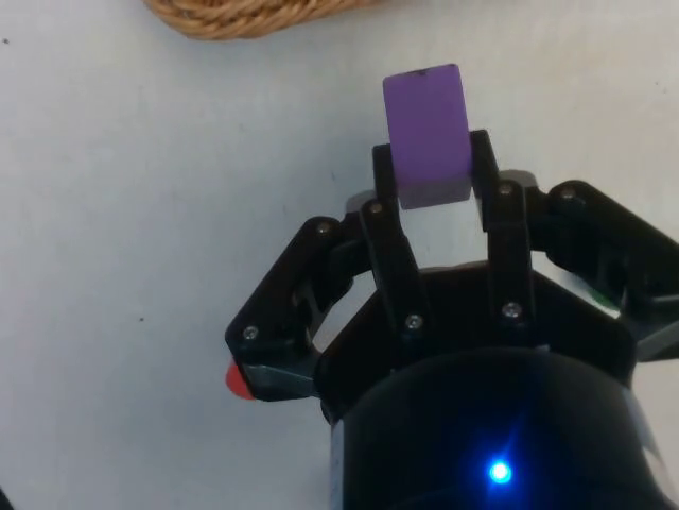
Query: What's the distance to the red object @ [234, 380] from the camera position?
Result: About 0.377m.
